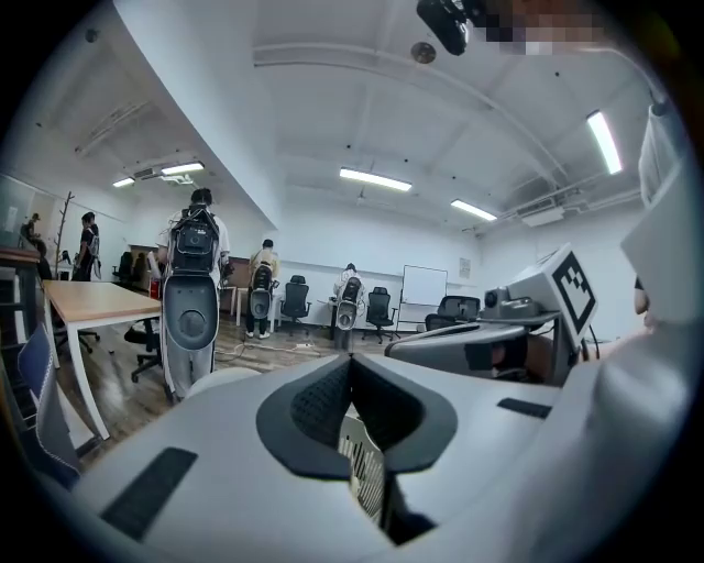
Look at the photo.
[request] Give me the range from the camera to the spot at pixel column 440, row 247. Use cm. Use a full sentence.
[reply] Seen from the camera, the spot at pixel column 440, row 247 lies at a depth of 384 centimeters.
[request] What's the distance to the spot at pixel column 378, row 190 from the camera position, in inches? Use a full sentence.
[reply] The spot at pixel column 378, row 190 lies at roughly 125 inches from the camera.
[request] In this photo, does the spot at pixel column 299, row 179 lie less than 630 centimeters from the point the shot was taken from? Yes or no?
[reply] Yes.
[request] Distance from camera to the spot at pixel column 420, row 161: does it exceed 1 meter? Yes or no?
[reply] Yes.
